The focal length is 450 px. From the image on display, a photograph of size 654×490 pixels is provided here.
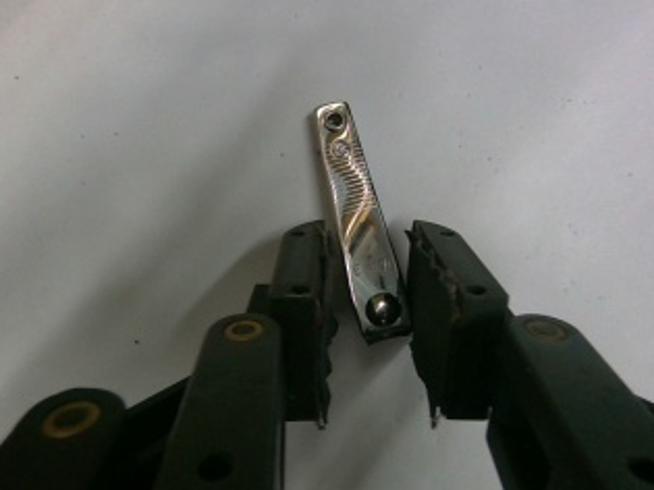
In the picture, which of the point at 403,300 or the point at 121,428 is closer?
the point at 121,428

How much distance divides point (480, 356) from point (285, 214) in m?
0.058

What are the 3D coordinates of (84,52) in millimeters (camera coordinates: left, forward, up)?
(62, 114, 49)

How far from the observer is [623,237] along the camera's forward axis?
0.365ft

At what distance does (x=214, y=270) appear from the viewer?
0.362 ft

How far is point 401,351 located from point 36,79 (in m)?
0.114

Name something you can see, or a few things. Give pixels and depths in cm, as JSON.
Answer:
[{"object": "small silver nail clipper", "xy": [353, 192], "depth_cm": 10.3}]

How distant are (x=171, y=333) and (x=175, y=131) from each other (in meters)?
0.050

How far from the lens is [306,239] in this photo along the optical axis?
8.8 cm

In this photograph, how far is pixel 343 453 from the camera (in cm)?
10.7

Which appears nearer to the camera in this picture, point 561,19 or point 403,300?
point 403,300

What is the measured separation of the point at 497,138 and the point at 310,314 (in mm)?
72

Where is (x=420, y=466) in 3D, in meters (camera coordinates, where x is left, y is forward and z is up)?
(-0.022, 0.107, -0.053)

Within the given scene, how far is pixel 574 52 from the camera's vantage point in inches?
4.51

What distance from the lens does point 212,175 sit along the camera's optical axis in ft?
0.368

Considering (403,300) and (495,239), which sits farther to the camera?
(495,239)

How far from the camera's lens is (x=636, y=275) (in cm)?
11.1

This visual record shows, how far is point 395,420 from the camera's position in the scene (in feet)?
0.354
